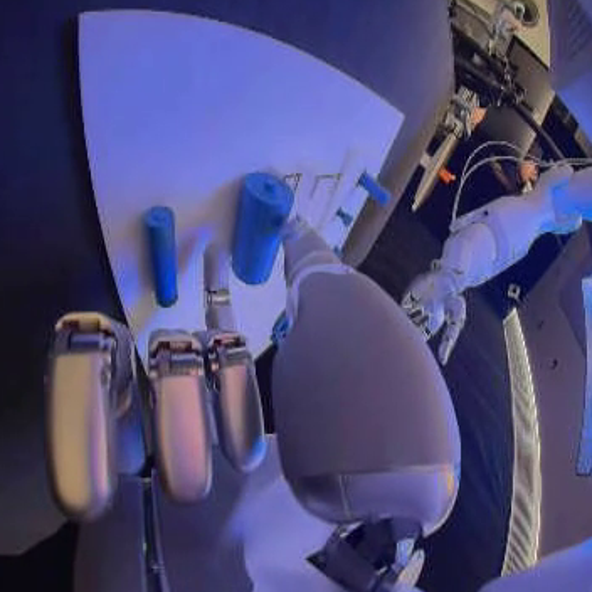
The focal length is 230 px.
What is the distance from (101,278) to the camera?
0.09 metres

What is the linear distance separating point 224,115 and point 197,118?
0.01 metres

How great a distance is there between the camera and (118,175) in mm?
70

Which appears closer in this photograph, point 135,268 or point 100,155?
point 100,155

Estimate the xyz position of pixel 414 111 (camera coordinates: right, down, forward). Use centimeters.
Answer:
(21.9, -26.2, 33.1)

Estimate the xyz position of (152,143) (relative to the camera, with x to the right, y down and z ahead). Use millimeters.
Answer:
(-60, -54, 76)

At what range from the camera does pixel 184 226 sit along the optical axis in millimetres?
117

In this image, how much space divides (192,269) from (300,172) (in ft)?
0.35

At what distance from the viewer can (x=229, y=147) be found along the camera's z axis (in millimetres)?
111

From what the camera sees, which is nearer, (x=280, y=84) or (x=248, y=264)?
(x=280, y=84)

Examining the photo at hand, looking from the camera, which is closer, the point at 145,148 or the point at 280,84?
the point at 145,148

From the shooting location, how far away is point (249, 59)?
0.285 ft

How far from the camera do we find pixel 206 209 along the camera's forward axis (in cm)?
12.4

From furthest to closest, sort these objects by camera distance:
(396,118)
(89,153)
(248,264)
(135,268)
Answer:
(396,118) → (248,264) → (135,268) → (89,153)

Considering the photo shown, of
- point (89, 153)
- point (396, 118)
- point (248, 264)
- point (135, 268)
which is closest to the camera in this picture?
point (89, 153)

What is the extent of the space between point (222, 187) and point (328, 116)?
0.10 metres

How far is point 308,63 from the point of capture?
0.11 metres

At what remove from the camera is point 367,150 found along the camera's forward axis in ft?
0.84

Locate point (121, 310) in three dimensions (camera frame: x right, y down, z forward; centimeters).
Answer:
(-10.5, 0.6, 11.1)

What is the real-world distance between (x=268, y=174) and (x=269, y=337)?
0.29m

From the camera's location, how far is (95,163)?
0.06 metres

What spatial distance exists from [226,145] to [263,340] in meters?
0.30

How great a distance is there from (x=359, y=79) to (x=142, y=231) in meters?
0.20
